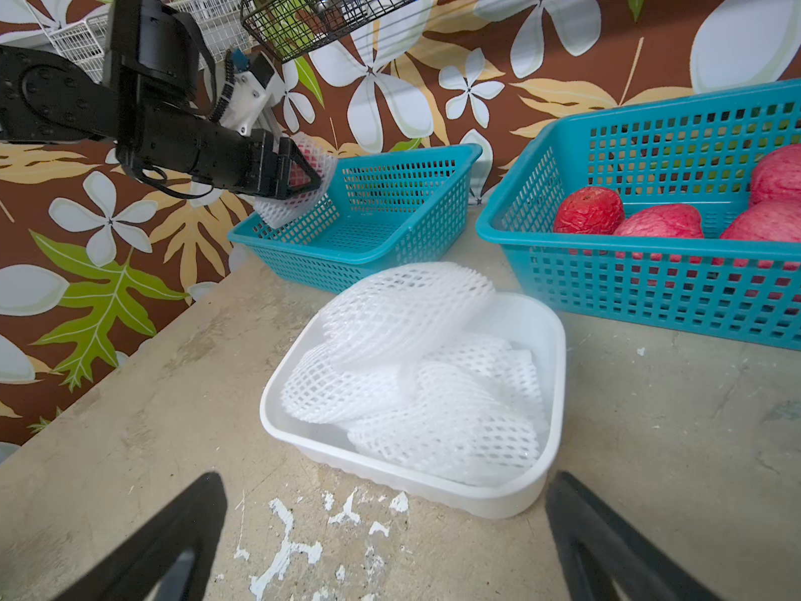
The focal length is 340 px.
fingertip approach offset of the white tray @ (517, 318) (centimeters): 19.3
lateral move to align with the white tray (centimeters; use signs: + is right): +11.4
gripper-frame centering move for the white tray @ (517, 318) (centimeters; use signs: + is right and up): (+11.4, -5.6)
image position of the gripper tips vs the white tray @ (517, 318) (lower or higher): lower
